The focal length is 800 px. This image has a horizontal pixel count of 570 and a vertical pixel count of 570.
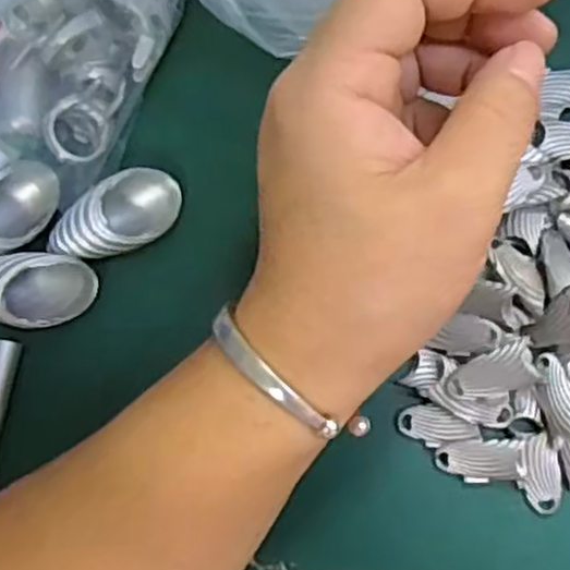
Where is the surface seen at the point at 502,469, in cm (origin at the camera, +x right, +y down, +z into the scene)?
(7.4, 6.3, 26.9)

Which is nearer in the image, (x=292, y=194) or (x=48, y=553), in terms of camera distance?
(x=292, y=194)

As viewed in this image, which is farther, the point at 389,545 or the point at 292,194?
the point at 389,545

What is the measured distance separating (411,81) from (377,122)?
0.160 feet

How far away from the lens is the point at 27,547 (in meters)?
0.221

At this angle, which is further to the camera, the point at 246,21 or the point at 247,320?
the point at 246,21

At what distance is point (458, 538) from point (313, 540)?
0.051 meters

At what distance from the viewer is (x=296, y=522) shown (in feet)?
0.915

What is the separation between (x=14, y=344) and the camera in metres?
0.281

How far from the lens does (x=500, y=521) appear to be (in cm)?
27.6

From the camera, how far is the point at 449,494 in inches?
10.96

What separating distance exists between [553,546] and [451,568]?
36 millimetres

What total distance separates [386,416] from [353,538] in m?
0.044

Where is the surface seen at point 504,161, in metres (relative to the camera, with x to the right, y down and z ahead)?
(0.053, -0.030, 0.195)

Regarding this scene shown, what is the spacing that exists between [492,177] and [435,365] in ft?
0.331

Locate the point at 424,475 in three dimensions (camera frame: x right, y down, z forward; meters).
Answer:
(0.049, 0.067, 0.280)

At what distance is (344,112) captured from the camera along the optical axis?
0.189 m

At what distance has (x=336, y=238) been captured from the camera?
0.189 meters

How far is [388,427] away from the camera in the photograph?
281 mm

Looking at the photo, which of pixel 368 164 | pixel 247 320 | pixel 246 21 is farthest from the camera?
pixel 246 21

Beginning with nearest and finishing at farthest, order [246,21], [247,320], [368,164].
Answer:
[368,164] → [247,320] → [246,21]

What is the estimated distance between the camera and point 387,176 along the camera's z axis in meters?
0.189

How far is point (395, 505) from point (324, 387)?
3.84 inches
